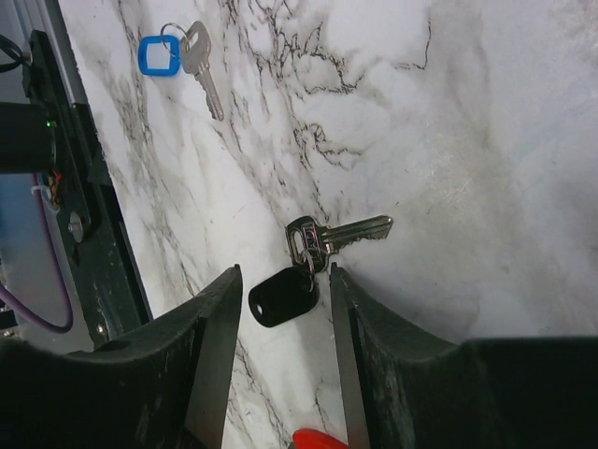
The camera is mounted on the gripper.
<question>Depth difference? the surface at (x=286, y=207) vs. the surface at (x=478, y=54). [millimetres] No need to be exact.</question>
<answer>61</answer>
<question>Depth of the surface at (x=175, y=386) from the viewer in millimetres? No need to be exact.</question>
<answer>71</answer>
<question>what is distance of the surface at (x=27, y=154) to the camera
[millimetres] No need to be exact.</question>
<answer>317</answer>
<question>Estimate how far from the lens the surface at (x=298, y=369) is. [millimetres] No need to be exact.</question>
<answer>177</answer>
